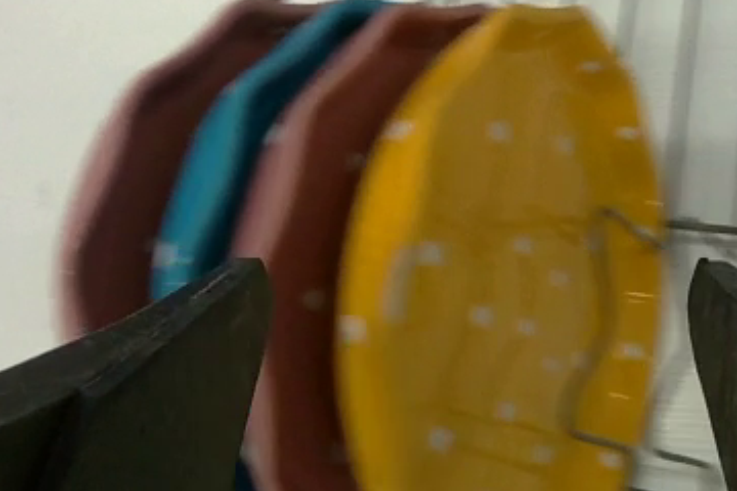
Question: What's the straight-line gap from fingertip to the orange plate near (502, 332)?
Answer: 0.11 meters

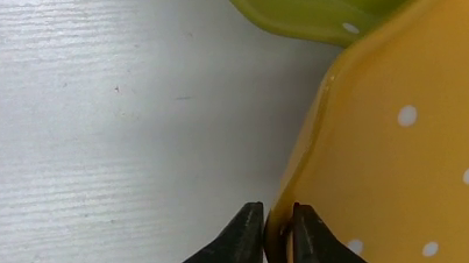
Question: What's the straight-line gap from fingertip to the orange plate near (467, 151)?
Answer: 0.08 meters

